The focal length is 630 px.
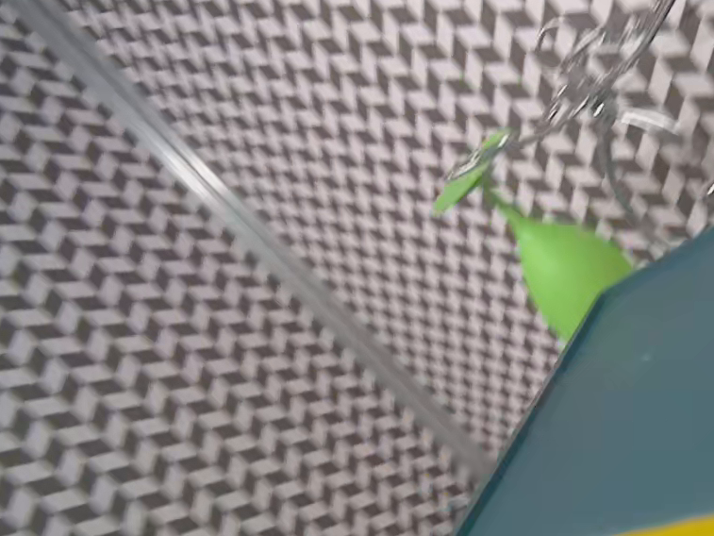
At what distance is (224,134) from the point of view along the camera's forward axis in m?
0.957

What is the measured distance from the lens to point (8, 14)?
0.997 metres

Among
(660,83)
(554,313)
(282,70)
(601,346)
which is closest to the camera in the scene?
(601,346)

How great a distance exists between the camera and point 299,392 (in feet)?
3.149

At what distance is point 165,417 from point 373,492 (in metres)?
0.285

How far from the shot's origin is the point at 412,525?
3.109 feet

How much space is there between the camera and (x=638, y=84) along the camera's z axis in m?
0.530

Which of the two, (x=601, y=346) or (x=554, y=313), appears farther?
(x=554, y=313)

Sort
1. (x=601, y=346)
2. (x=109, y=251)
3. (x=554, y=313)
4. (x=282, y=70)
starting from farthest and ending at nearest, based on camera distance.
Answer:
1. (x=109, y=251)
2. (x=282, y=70)
3. (x=554, y=313)
4. (x=601, y=346)

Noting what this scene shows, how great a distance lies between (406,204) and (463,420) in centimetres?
35.5

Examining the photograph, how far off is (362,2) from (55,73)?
491 mm

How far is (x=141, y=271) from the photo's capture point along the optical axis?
0.938 m

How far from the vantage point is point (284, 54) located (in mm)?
796

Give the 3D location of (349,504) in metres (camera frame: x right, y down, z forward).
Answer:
(0.000, 0.307, 0.925)

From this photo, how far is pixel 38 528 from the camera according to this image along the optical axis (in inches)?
31.35

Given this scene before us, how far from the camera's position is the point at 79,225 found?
0.931m

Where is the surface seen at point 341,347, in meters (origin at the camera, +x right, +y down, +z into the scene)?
(-0.010, 0.113, 1.009)

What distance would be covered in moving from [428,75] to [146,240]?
462 mm

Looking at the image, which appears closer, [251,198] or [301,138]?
[301,138]

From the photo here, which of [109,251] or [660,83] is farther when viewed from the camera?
[109,251]

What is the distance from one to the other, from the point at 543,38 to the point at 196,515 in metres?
0.654

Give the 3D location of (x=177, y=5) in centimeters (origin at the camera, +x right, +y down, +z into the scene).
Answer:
(-19.5, -29.3, 86.7)

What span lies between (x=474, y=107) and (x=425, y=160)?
0.340 feet
